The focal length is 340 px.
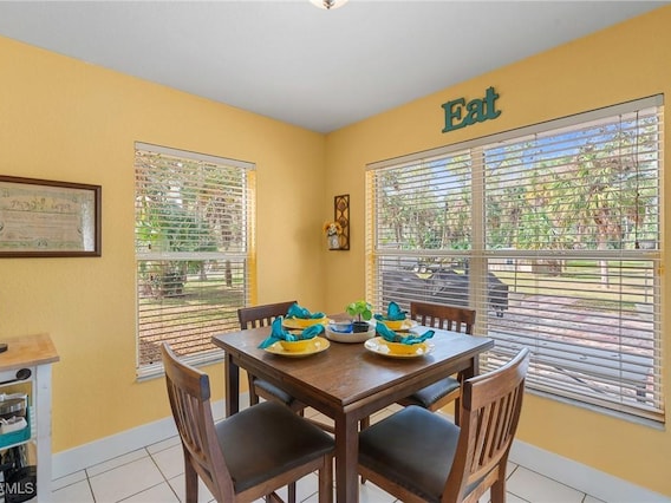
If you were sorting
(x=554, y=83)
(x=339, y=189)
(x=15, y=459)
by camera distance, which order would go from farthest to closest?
(x=339, y=189)
(x=554, y=83)
(x=15, y=459)

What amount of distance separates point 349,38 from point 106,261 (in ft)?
6.58

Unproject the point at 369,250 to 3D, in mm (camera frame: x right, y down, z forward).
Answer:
(300, -6, 3071)

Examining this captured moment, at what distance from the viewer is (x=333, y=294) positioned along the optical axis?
3352mm

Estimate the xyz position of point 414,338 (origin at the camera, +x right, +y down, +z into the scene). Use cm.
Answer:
(34, 37, 147)

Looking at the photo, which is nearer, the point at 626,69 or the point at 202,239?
the point at 626,69

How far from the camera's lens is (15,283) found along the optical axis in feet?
6.12

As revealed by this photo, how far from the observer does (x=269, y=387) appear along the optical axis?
1.92 meters

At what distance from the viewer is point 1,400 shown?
159cm

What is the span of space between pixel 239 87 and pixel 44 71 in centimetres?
112

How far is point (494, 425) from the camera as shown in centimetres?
113

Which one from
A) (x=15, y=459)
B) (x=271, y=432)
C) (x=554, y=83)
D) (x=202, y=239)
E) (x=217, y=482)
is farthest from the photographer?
(x=202, y=239)

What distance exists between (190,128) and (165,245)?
35.0 inches

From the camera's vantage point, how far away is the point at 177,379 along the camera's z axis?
112 cm

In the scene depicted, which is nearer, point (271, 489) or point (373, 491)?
point (271, 489)

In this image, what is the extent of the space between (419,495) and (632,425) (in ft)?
4.59

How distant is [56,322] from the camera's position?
1991mm

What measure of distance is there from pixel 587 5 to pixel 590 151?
713 millimetres

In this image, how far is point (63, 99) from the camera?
2007mm

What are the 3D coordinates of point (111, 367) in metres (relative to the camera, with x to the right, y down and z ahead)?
(-1.45, 0.75, 2.19)

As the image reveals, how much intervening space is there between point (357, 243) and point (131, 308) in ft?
6.05

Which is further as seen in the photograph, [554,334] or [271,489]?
[554,334]

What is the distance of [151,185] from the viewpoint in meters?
2.38
